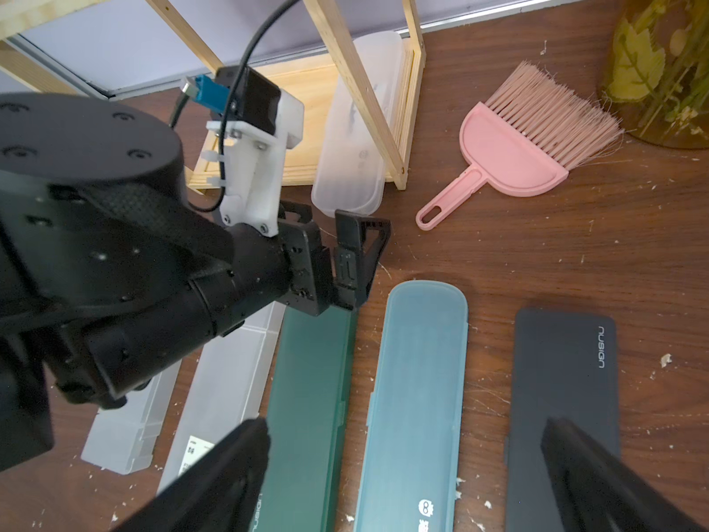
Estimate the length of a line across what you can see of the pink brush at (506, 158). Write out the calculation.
Actual size ≈ 19.2 cm
Edges: (431, 228), (575, 95)
Size in pixels = √((575 - 431)² + (228 - 95)²) = 196 px
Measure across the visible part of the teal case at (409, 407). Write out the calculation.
Actual size ≈ 7.8 cm
Edges: (369, 404), (461, 411)
Size in pixels = √((461 - 369)² + (411 - 404)²) = 92 px
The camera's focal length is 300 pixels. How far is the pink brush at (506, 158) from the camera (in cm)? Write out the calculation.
Depth = focal length × actual size / size in pixels = 300 × 19.2 / 196 = 29.4 cm
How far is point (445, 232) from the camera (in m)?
0.306
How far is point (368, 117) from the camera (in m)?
0.244
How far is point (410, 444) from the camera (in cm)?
24.1
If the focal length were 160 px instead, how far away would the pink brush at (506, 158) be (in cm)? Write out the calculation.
Depth = focal length × actual size / size in pixels = 160 × 19.2 / 196 = 15.7 cm
